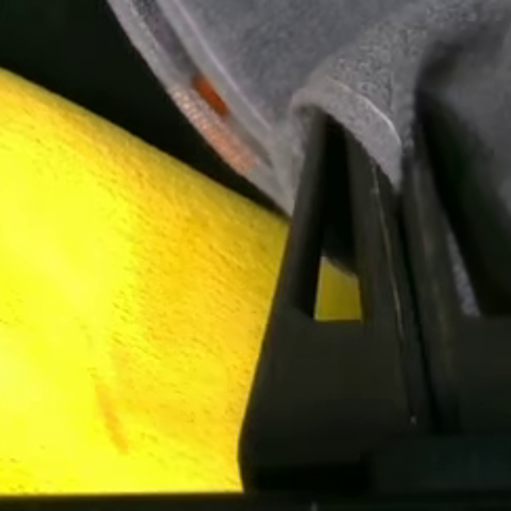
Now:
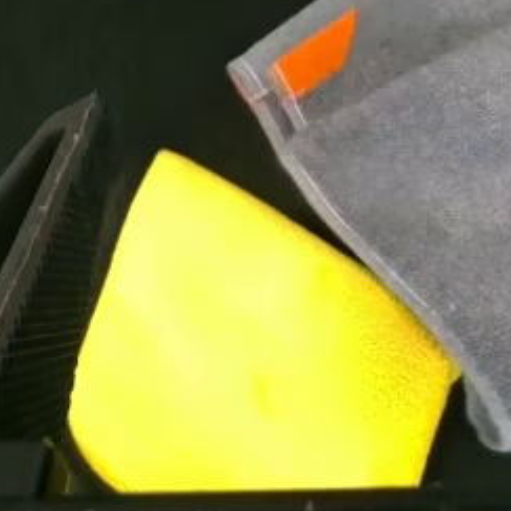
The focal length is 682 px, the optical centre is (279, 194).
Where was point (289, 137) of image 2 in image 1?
[145, 10]
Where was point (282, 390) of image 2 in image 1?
[136, 413]
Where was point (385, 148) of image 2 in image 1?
[295, 16]
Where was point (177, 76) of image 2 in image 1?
out of view
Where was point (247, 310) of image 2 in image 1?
[73, 293]
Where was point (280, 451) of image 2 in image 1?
hidden
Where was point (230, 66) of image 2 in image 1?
out of view
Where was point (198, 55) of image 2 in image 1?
out of view
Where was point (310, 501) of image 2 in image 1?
on the gripper
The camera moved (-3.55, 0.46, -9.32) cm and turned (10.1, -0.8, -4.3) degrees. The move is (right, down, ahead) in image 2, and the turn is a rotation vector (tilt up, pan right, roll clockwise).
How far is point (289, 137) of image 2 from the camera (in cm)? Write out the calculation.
Same point in image 1: (145, 10)
Lens distortion: small
With the camera's turn undone = (145, 10) rotated by (-10.1, 0.8, 4.3) degrees = (168, 126)
Shift in x = 168 - 289 = -121 px
Pixels from centre = 168 - 279 = -111 px
Depth = (focal length * move right - pixels from centre * move ahead) / shift = (682 * (-3.55) - (-111) * (-9.32)) / (-121) = (-2421.1 - 1034.52) / (-121) = -3455.62 / (-121) = 28.6 cm
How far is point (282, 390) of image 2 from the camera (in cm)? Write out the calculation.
Same point in image 1: (136, 413)
Lens distortion: small
With the camera's turn undone = (136, 413) rotated by (-10.1, 0.8, 4.3) degrees = (114, 542)
Shift in x = 114 - 282 = -168 px
Pixels from centre = 114 - 279 = -165 px
Depth = (focal length * move right - pixels from centre * move ahead) / shift = (682 * (-3.55) - (-165) * (-9.32)) / (-168) = (-2421.1 - 1537.8) / (-168) = -3958.9 / (-168) = 23.6 cm
